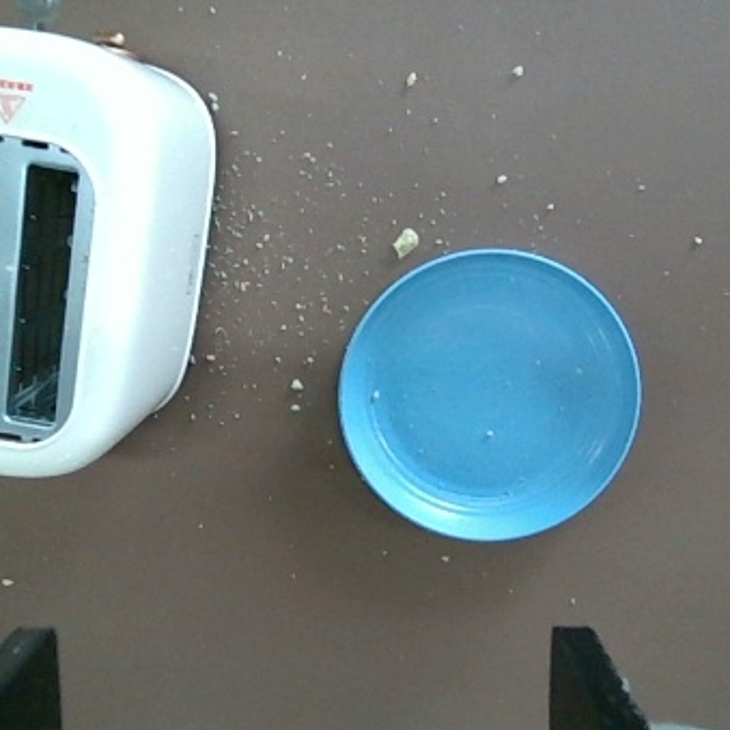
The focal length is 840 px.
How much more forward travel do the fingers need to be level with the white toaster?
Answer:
Approx. 26.0 cm.
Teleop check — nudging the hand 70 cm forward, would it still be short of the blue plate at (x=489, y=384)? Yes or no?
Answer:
No.
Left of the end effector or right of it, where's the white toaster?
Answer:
Left.
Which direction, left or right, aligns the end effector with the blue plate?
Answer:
Right.
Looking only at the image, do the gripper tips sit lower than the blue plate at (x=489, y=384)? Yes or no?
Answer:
Yes.
